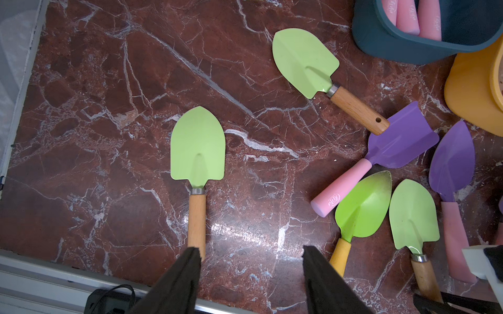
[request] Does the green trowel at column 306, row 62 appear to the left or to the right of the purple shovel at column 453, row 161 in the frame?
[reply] left
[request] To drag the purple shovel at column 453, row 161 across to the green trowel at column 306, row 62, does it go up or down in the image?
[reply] up
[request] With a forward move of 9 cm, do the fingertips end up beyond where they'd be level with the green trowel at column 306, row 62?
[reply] No
